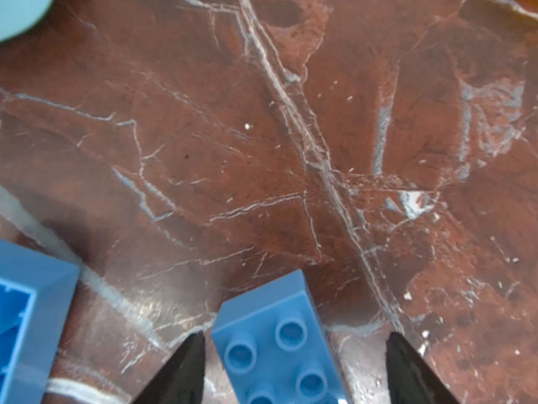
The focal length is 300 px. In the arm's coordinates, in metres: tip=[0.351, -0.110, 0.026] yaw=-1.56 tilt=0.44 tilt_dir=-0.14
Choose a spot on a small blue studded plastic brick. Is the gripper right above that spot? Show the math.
Small blue studded plastic brick: at (285, 377)
Going straight down, the gripper lands at: (294, 349)
Gap right in the picture ≈ -0.003 m
Gap up in the picture ≈ -0.006 m
Picture right, in the arm's axes = (cos(yaw), sin(yaw)) = (cos(-1.56), sin(-1.56)) = (0.011, -1.000)
Picture up, in the arm's axes = (-sin(yaw), cos(yaw)) = (1.000, 0.011)
Move = gap right * picture right + gap up * picture up = -0.003 * (0.011, -1.000) + (-0.006) * (1.000, 0.011) = (-0.006, 0.003) m
New position = tip + move = (0.351, -0.110) + (-0.006, 0.003) = (0.345, -0.107) m
Distance to move = sqrt((-0.006)^2 + 0.003^2) = 0.007 m
Lined up (within 0.02 m)? 0.007 < 0.02, so yes
